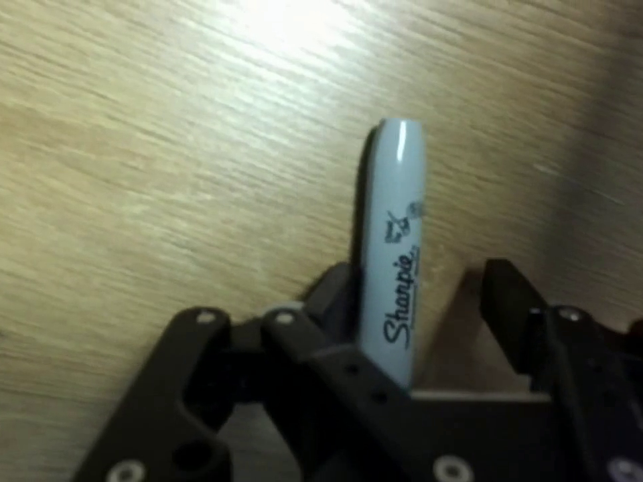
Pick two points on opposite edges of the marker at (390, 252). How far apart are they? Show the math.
Real span ≈ 1.9 cm
Endpoints: (360, 250), (419, 254)
Apparent span = √((419 - 360)² + (254 - 250)²) = 59 px
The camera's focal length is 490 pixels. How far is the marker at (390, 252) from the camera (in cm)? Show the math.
Distance from the camera = focal length × real span / apparent span = 490 × 1.9 / 59 = 15.8 cm
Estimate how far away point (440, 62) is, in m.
0.17
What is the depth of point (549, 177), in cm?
18.9
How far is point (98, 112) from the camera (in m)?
0.15
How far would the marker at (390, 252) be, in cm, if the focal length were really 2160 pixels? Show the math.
Distance from the camera = focal length × real span / apparent span = 2160 × 1.9 / 59 = 69.6 cm
